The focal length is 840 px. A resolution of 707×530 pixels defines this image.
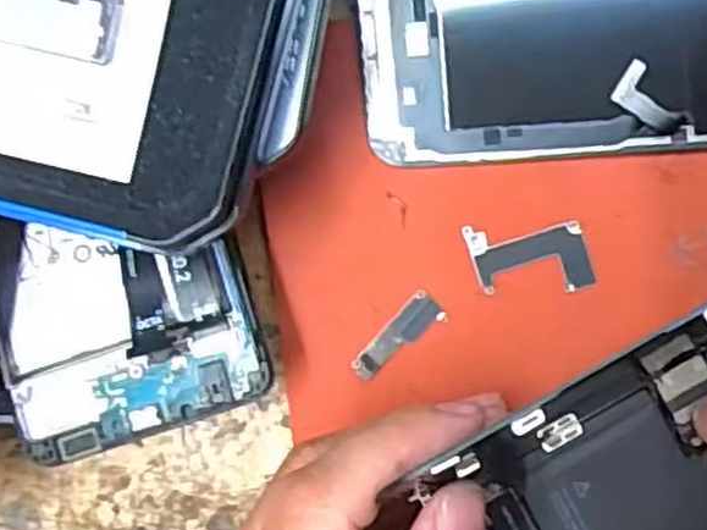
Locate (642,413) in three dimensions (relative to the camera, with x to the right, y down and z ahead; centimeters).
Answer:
(8.4, 4.3, 23.4)

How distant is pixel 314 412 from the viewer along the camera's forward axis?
252 millimetres

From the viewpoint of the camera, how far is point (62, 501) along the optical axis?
26.6 cm

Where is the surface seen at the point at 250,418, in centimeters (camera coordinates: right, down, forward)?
(-3.0, 4.6, 26.2)

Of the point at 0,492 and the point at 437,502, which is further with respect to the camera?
the point at 0,492

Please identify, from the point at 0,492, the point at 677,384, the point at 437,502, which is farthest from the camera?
the point at 0,492

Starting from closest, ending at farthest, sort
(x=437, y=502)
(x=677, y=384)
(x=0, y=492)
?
(x=437, y=502)
(x=677, y=384)
(x=0, y=492)

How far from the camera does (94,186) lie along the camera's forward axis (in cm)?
20.8

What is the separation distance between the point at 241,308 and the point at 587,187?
105 mm

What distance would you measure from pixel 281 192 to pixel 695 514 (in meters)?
0.153

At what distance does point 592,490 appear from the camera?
23.5 centimetres

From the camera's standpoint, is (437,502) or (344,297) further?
(344,297)

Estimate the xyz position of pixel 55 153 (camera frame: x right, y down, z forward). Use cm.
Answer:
(-6.7, -2.5, 21.0)

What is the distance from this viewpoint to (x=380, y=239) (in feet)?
0.825

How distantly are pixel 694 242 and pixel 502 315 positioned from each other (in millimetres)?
62

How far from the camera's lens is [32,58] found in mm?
213

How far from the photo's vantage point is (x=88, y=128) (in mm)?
211

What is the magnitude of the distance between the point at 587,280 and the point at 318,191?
0.084 meters

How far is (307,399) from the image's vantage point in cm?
25.3

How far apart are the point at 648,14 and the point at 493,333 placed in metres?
0.103

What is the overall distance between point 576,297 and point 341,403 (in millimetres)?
76

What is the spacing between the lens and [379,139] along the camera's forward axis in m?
0.252

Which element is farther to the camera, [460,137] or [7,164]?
[460,137]
